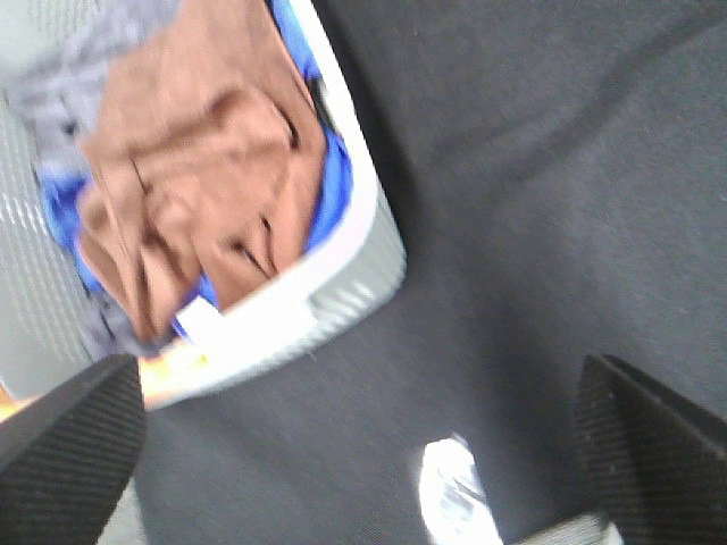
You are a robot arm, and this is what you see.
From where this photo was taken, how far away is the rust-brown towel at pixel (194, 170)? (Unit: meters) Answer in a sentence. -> Measured from the camera, the rust-brown towel at pixel (194, 170) is 0.424 meters away.
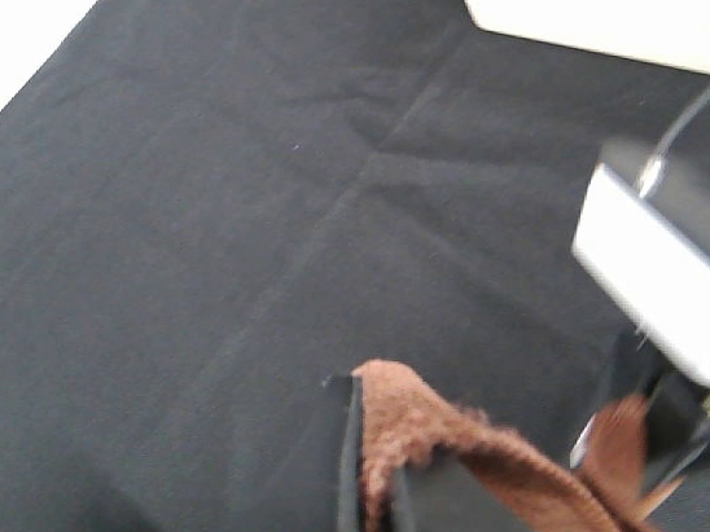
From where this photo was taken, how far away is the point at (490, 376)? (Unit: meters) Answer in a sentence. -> Measured from the camera, the point at (490, 376) is 0.540 meters away.
